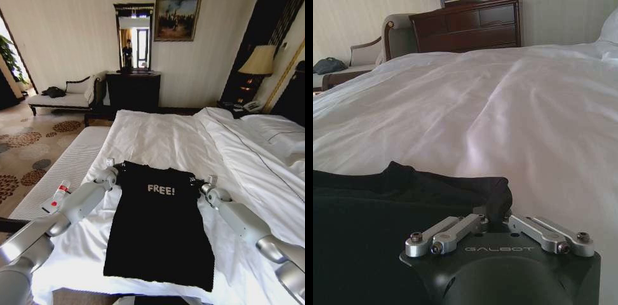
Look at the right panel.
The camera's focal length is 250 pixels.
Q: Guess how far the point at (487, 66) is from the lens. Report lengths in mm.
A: approximately 789 mm
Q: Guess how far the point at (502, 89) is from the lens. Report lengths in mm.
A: approximately 509 mm
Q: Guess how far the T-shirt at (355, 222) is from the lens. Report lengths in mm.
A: approximately 228 mm
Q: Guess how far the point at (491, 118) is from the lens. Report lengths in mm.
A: approximately 401 mm
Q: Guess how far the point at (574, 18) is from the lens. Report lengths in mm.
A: approximately 2530 mm
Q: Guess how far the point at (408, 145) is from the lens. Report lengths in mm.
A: approximately 369 mm
